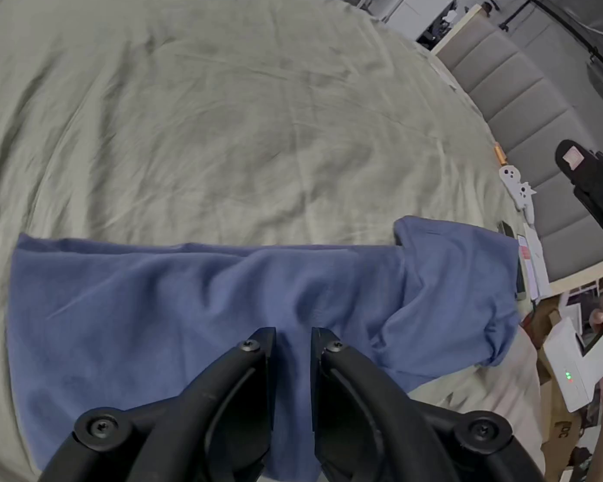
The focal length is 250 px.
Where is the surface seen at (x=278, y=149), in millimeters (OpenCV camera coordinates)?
(-20, -81, 208)

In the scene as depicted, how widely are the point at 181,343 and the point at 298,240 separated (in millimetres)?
110

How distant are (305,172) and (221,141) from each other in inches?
3.04

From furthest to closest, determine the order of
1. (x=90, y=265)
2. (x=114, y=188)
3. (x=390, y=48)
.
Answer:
(x=390, y=48) > (x=114, y=188) > (x=90, y=265)

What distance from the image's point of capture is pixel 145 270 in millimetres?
117

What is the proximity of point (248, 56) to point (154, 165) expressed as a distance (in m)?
0.20

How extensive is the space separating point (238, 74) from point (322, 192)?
0.16 metres

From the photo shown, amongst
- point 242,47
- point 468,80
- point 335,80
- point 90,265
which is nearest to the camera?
point 90,265

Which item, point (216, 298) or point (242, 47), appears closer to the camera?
point (216, 298)

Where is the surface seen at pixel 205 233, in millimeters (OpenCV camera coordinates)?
(-64, -4, 156)

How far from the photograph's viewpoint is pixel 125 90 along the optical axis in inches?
6.08

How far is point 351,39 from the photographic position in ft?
1.37

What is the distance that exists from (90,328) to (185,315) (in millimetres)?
55

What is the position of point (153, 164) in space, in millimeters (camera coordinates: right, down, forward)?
(-107, -54, 151)

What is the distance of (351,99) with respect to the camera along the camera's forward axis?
298mm

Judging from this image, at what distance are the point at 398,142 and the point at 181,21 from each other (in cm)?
35.3

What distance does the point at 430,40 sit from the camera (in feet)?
10.68

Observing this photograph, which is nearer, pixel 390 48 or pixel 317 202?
pixel 317 202

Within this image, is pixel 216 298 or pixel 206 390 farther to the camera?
pixel 216 298

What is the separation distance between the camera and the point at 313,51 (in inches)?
12.29

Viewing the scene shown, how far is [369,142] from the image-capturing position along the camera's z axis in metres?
0.28

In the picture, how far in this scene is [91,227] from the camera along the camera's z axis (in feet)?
0.39

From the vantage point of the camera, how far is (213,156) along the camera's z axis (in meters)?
0.18
